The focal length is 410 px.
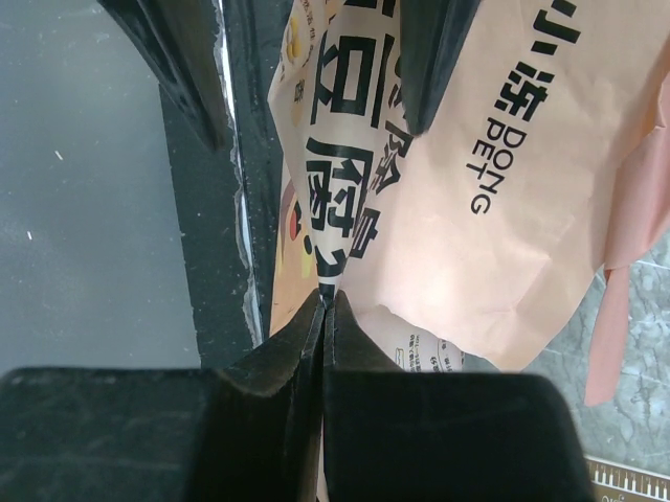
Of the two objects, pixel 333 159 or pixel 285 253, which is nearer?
pixel 333 159

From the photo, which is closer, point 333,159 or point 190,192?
point 333,159

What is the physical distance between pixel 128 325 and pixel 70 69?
202 mm

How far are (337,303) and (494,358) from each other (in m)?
0.076

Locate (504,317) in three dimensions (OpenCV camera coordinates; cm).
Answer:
(6.1, 2.6, 15.5)

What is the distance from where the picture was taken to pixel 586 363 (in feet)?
0.919

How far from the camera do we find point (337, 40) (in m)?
0.113

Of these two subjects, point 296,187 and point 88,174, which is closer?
point 296,187

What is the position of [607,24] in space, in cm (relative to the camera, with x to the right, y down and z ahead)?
(7.7, -6.6, 11.9)

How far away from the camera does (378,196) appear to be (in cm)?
14.1

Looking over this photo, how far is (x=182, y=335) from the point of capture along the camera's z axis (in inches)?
12.55

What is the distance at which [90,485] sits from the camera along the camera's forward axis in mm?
29

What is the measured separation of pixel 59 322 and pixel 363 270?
0.311 metres

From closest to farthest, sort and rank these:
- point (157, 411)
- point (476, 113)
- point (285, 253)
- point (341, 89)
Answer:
point (157, 411)
point (341, 89)
point (476, 113)
point (285, 253)

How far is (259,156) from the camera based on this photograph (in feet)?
0.973

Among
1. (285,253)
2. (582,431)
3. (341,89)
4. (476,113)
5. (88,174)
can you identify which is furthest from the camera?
(88,174)

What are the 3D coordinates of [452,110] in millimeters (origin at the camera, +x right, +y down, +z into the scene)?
(38, -48, 142)

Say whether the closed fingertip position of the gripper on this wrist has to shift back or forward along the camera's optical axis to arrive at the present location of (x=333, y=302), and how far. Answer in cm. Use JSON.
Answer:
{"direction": "back", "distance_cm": 2.4}

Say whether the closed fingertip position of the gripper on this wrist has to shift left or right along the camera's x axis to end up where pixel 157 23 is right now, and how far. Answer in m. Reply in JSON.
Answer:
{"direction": "left", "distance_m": 0.030}

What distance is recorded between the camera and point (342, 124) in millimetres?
116

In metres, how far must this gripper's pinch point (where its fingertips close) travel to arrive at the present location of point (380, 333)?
0.025

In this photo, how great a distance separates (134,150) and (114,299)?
0.390ft

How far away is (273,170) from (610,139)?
0.218m

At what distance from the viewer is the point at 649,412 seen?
27.8cm

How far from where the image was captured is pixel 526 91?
5.12 inches

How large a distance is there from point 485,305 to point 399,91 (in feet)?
0.276

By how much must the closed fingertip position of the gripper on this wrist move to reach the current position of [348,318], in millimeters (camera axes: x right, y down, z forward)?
(7, 0, -39)
